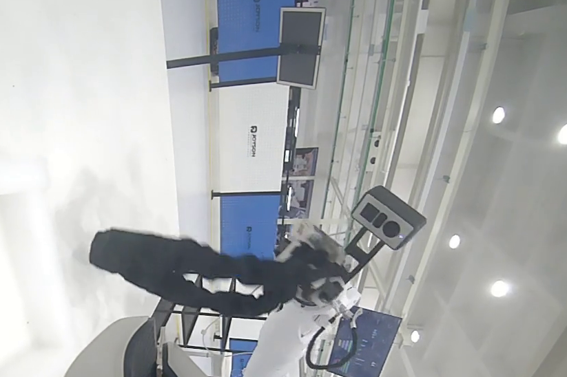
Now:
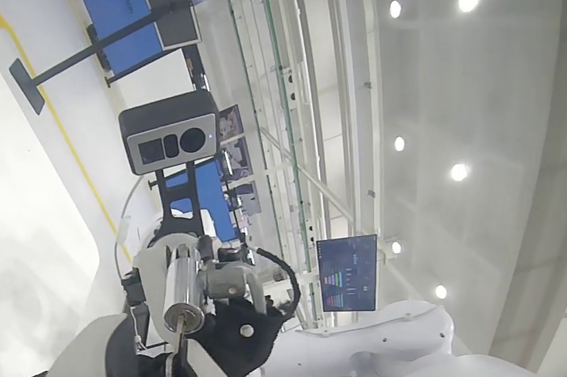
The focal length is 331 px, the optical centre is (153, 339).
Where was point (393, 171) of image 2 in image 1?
[439, 265]
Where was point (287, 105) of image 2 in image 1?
[364, 166]
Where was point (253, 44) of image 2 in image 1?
[356, 99]
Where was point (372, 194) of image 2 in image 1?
[412, 280]
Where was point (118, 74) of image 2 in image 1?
[222, 82]
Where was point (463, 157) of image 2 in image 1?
[508, 276]
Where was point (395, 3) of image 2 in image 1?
[500, 110]
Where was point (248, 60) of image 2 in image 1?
[345, 112]
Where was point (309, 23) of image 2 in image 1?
[414, 99]
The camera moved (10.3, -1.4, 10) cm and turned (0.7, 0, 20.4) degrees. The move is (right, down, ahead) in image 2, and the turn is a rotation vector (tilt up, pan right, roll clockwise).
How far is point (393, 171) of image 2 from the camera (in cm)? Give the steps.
In image 1: (439, 265)
Lens distortion: too large to triangulate
Estimated depth ≈ 420.5 cm
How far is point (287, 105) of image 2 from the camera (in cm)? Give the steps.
In image 1: (364, 166)
Lens distortion: too large to triangulate
Estimated depth ≈ 465.0 cm
